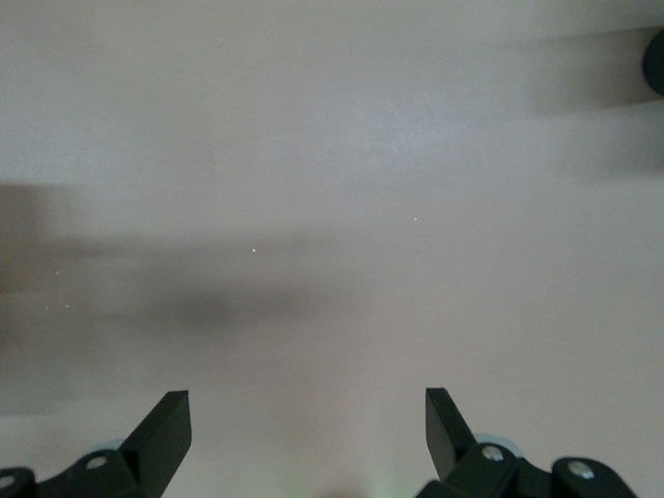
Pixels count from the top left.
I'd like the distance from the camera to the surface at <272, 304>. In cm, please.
62.3
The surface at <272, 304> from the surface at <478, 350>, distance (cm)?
33.1
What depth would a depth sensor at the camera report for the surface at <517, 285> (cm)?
60.9
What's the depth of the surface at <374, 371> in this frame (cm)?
63.9
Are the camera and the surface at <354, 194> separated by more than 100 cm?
Nope
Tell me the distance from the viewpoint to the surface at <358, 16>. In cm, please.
54.7
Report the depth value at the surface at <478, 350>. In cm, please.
62.9
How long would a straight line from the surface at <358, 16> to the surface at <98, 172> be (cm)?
43.9
